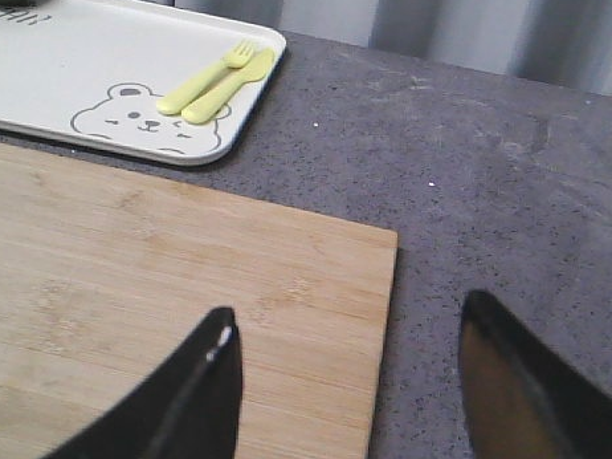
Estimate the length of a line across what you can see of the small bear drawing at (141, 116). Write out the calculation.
True size ~ 10.4 cm
Edge pixels: (94, 105), (219, 135)
Size in the image = sqrt((219 - 94)**2 + (135 - 105)**2) = 129 px
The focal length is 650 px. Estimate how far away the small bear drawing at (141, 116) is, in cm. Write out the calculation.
Depth = focal length * true size / size in the image = 650 * 10.4 / 129 = 52.4 cm
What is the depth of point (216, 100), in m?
0.56
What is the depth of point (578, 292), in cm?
44.0
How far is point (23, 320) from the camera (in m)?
0.33
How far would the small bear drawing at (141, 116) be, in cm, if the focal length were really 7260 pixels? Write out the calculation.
Depth = focal length * true size / size in the image = 7260 * 10.4 / 129 = 585.3 cm
